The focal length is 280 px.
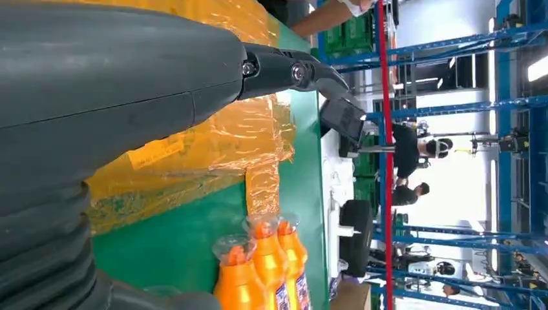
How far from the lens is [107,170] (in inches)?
10.96

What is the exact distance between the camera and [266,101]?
1.931 ft

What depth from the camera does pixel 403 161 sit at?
2.862m

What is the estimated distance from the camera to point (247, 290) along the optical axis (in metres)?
0.397

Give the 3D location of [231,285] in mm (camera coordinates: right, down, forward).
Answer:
(-68, 183, 392)

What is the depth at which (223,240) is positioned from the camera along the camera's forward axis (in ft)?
1.440

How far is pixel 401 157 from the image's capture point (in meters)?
2.857

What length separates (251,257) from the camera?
42.1 cm

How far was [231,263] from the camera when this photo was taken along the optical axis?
0.398m

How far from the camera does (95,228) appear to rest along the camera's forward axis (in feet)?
0.889
